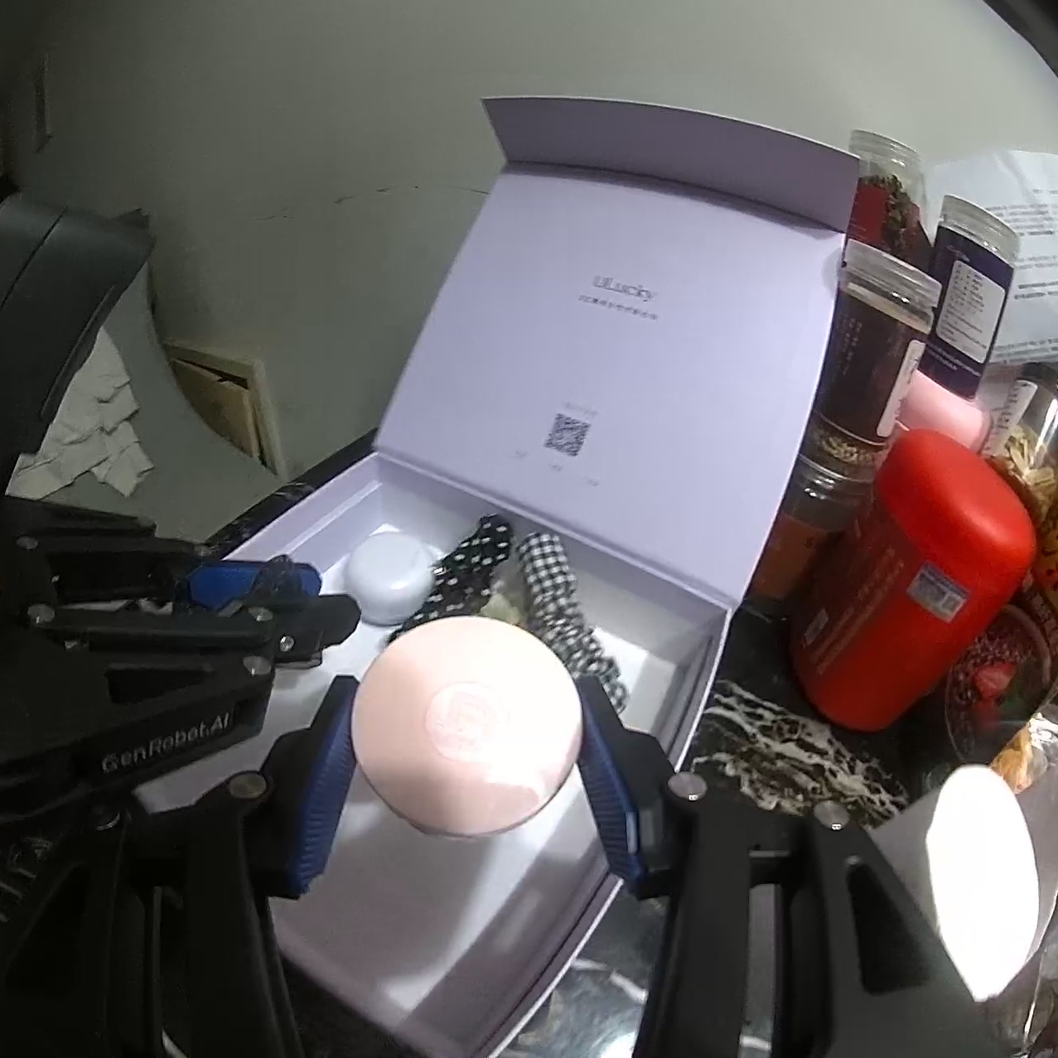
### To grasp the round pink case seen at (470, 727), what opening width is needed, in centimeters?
I'd say 4.8 centimeters.

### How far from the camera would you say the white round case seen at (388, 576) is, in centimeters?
About 25.7 centimeters from the camera.

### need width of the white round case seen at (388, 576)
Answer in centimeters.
Approximately 4.7 centimeters.

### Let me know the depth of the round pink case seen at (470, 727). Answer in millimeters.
The depth is 99 millimeters.

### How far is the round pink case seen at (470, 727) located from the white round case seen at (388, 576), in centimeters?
Looks like 16.4 centimeters.

